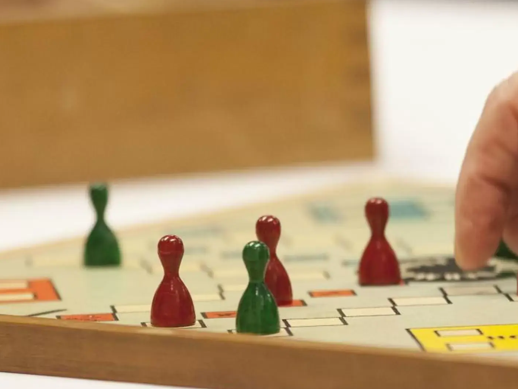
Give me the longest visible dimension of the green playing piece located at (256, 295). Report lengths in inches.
About 1.0 inches.
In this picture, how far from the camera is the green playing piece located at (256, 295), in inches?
About 25.0 inches.
